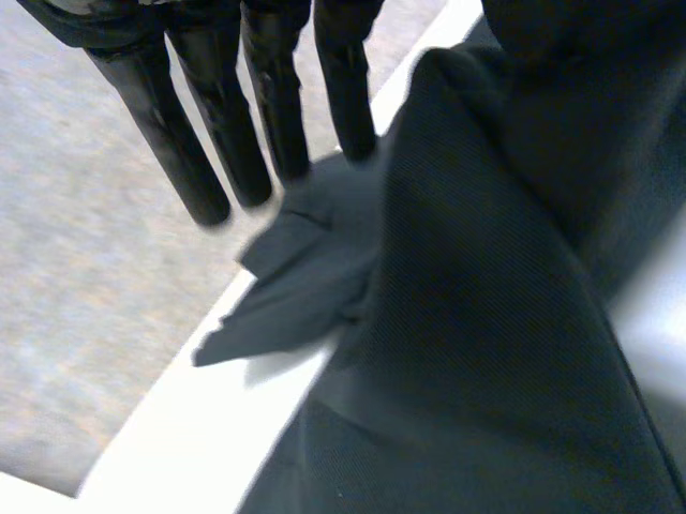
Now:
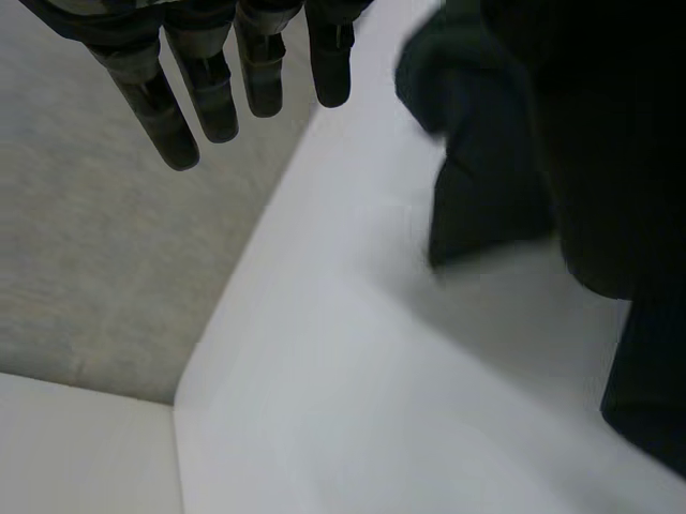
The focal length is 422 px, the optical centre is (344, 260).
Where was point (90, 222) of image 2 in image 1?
[45, 293]
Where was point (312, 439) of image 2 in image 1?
out of view
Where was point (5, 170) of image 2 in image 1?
out of view
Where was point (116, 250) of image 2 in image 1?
[62, 322]
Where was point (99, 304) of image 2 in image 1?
[29, 374]
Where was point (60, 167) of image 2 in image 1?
[31, 240]
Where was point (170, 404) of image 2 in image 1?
[76, 496]
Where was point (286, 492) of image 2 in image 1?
out of view
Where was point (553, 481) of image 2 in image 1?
out of view
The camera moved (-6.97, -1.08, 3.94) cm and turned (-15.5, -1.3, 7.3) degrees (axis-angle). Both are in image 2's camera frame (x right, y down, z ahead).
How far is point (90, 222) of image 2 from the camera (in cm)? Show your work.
Match in image 1: (45, 293)
Lens distortion: small
Without the rotation = (45, 293) rotated by (15.5, 1.3, -7.3) degrees = (57, 216)
Disparity in x = 57 - 90 = -33 px
Pixels from centre = 57 - 344 = -287 px
Depth = (focal length * move right - pixels from centre * move ahead) / disparity = (422 * (-6.97) - (-287) * 3.94) / (-33) = (-2941.34 - (-1130.78)) / (-33) = -1810.56 / (-33) = 54.9 cm
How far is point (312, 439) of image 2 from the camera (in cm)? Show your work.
Match in image 1: out of view, so can't triangulate
Estimated depth: about 32.4 cm
